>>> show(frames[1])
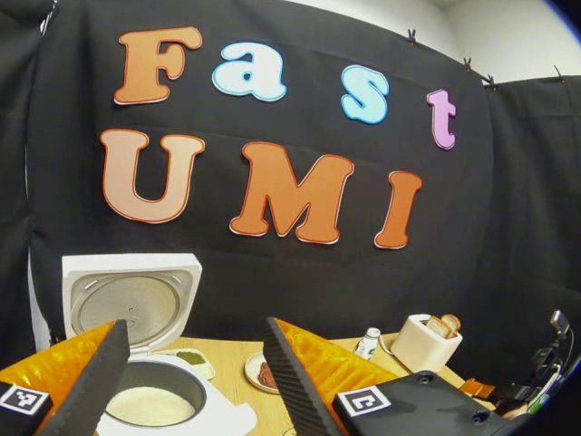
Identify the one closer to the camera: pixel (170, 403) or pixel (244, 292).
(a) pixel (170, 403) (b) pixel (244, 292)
a
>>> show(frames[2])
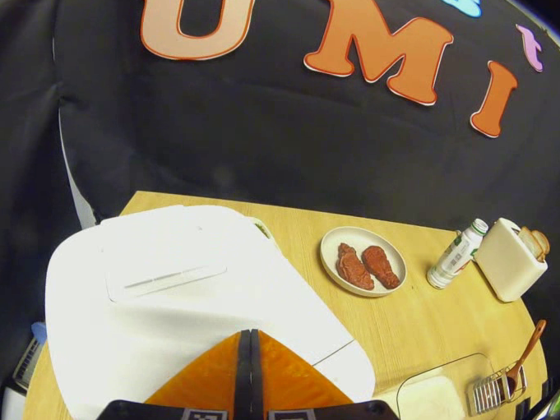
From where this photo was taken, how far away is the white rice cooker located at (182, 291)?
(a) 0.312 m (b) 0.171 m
b
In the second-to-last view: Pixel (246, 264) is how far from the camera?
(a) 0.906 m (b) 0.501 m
a
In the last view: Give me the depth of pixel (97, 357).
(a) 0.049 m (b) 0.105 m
b
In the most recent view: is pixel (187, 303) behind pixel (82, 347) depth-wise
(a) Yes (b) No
a
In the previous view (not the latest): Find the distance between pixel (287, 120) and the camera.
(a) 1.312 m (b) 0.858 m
b
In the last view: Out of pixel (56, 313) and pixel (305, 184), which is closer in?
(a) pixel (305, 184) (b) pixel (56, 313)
b
